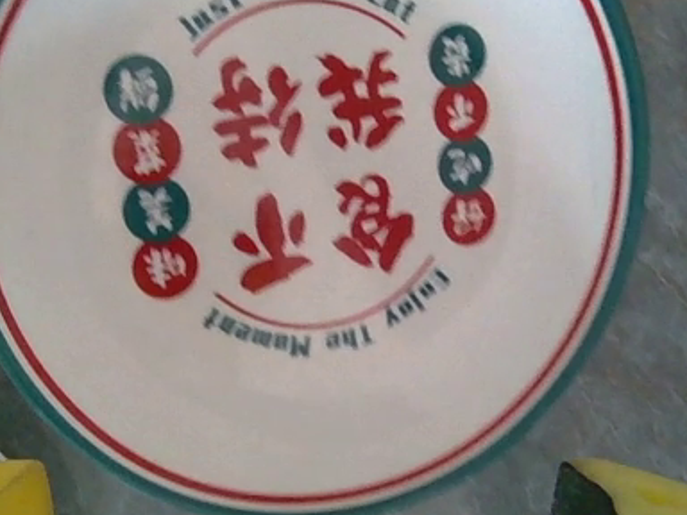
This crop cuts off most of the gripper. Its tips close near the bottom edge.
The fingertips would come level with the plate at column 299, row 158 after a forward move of 4.2 inches.
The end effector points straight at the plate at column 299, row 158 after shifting 0.0 inches to the right and 0.4 inches up.
